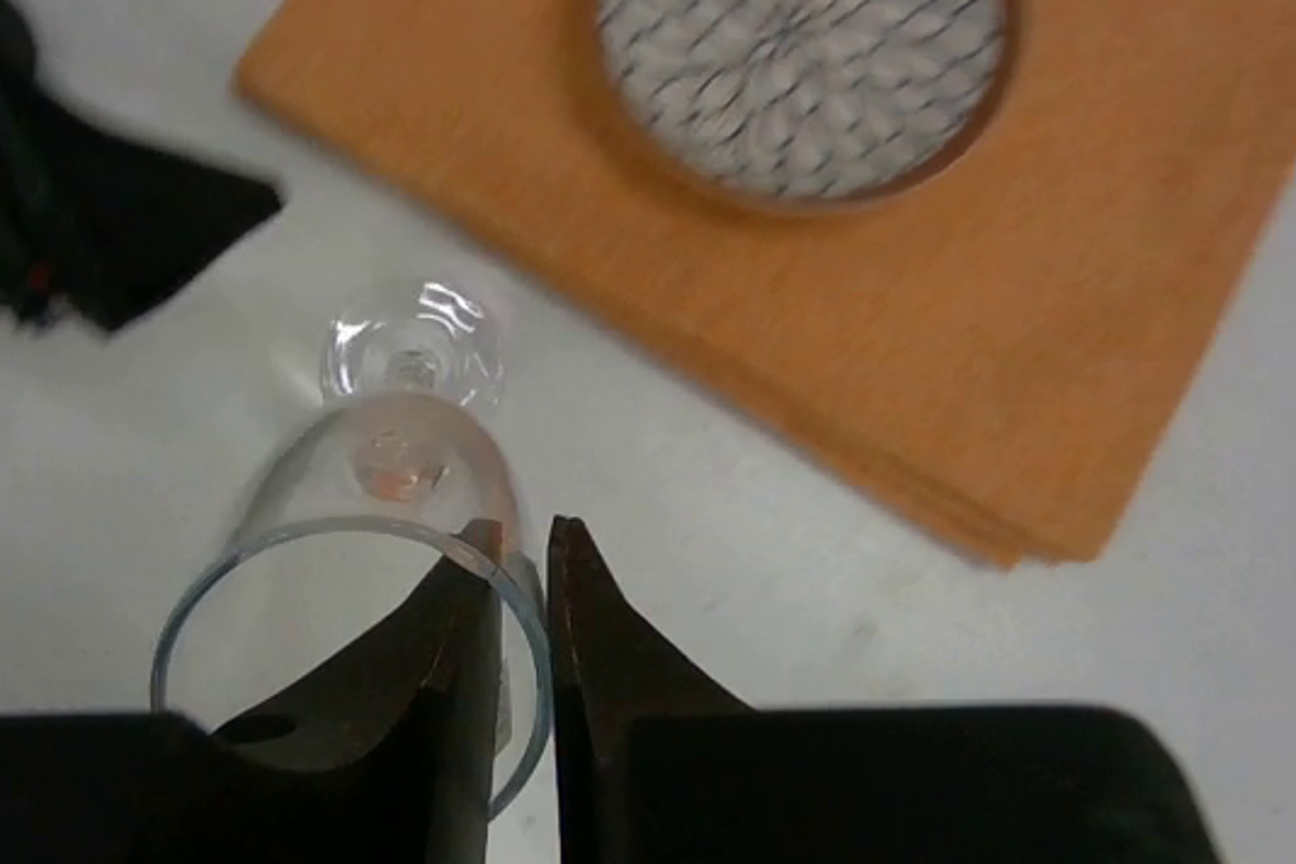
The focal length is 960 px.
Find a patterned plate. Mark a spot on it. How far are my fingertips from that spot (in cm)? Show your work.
Where the fingertips would meet: pixel (526, 538), depth ≈ 14.9 cm
Patterned plate: pixel (802, 1), depth ≈ 46.0 cm
Ahead = object depth - fingertip depth = 46.0 - 14.9 = 31.1 cm
Right of the fingertips ≈ 12.2 cm
Down from the fingertips ≈ -21.8 cm
Straight-line distance = √(ahead² + right² + down²) = √(31.1² + 12.2² + (-21.8)²) = 39.9 cm
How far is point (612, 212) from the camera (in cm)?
44.8
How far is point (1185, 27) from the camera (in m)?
0.46
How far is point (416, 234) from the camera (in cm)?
45.7
